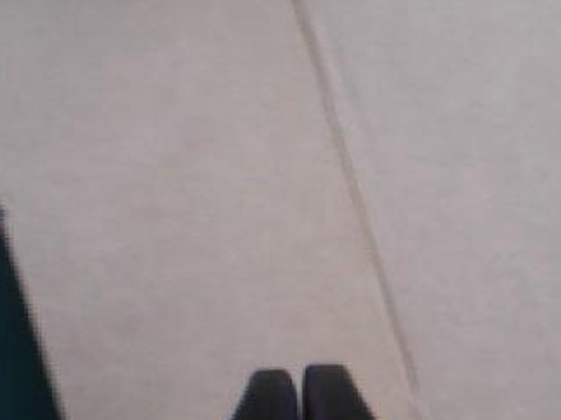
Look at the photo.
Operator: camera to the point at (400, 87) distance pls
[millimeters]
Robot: 256 mm
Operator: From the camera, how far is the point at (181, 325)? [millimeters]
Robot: 250 mm
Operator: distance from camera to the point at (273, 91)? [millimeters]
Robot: 251 mm
